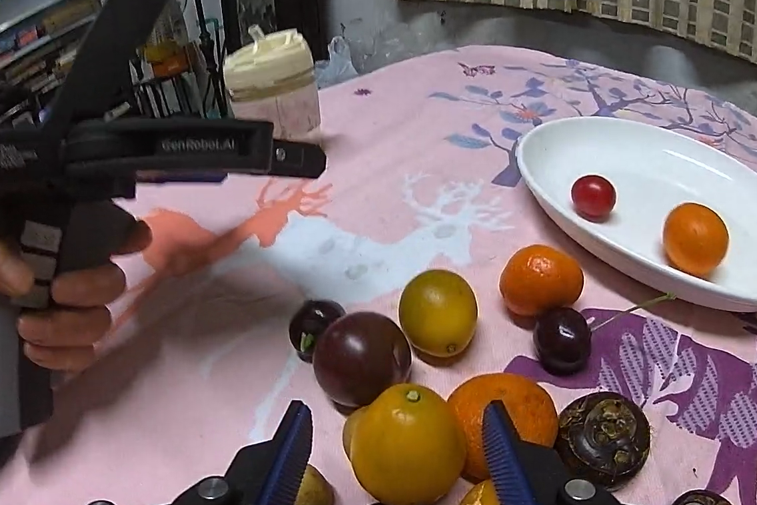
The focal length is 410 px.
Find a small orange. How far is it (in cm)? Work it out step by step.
Position in the image: (542, 277)
Endpoints: (529, 245), (550, 308)
Size in pixels = sqrt((550 - 529)^2 + (308 - 245)^2) = 66 px
Physical size ≈ 3.2 cm
Distance = focal length * physical size / size in pixels = 410 * 3.2 / 66 = 19.9 cm
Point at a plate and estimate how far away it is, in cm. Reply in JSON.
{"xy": [656, 169], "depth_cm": 30.6}
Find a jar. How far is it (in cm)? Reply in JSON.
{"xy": [271, 85], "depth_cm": 29.0}
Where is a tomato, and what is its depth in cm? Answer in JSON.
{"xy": [594, 193], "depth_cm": 24.1}
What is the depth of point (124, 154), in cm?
11.5
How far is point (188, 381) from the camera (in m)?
0.193
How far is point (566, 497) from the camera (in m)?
0.071
